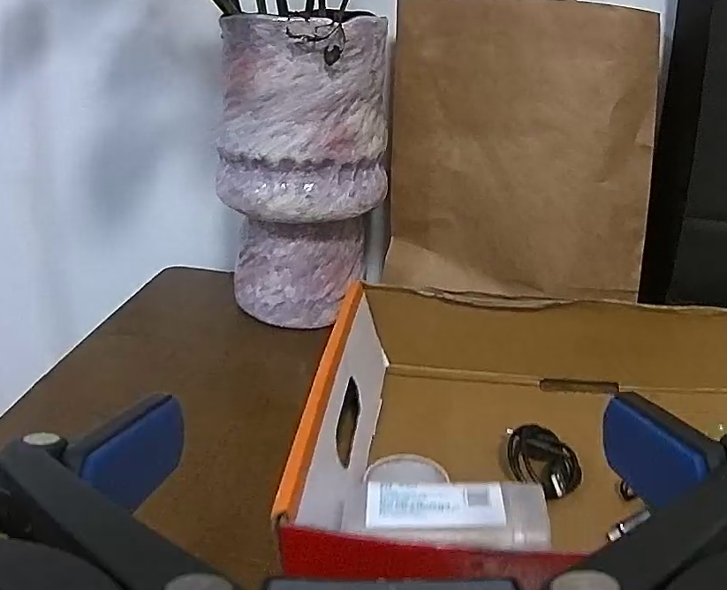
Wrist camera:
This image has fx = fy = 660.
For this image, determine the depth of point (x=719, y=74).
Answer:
~15.0 in
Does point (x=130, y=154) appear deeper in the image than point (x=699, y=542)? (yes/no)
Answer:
yes
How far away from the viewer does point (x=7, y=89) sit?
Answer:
~24.5 in
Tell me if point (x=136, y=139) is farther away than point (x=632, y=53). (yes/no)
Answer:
yes
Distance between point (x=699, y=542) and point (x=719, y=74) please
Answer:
~16.2 in
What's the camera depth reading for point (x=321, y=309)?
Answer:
~20.4 in
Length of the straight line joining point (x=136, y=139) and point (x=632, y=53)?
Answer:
~18.2 in
